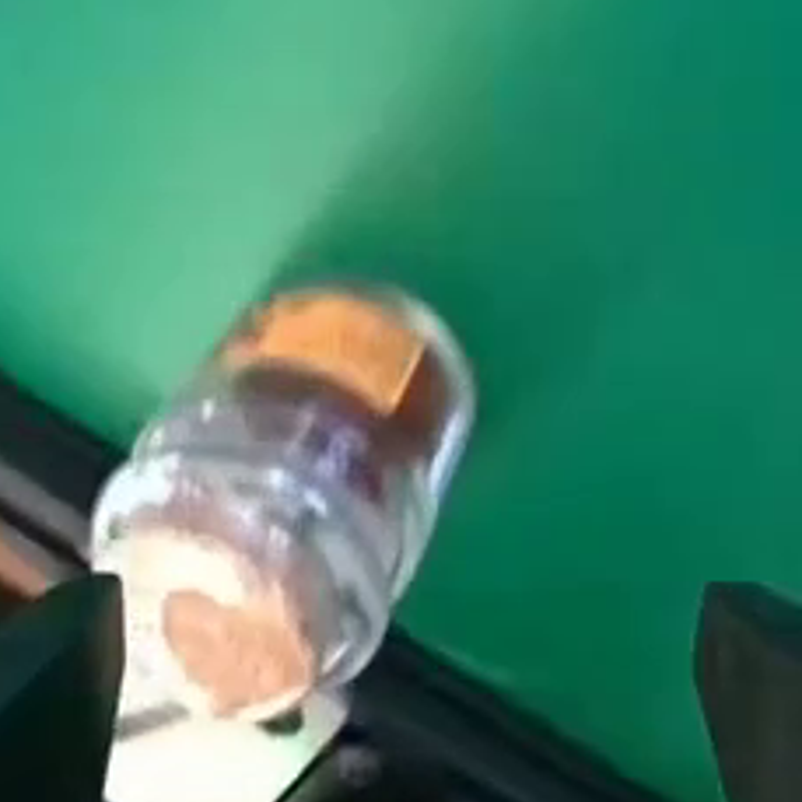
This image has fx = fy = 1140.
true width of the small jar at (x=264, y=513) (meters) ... 0.039
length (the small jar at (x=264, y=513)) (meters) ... 0.065
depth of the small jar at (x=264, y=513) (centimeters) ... 13.2
